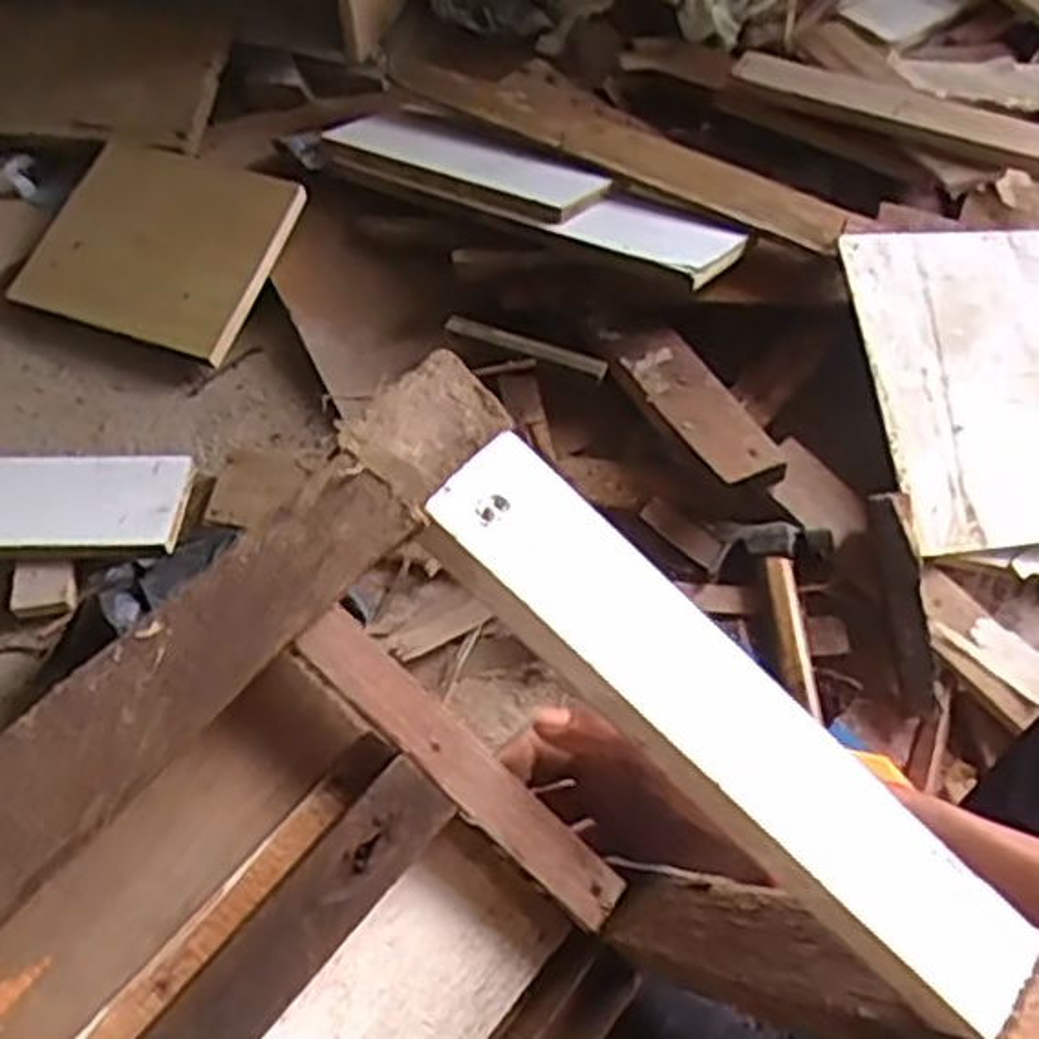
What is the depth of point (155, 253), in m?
0.950
